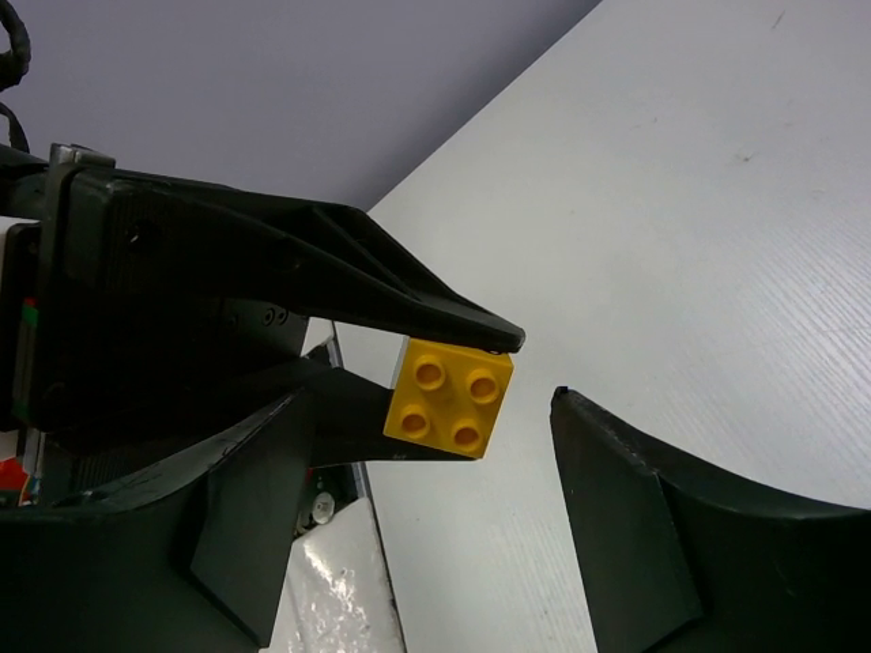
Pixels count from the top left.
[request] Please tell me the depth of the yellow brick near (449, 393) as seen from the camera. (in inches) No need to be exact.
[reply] Measured from the camera, the yellow brick near (449, 393) is 6 inches away.
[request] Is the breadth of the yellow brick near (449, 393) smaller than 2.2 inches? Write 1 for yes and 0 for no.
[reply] 1
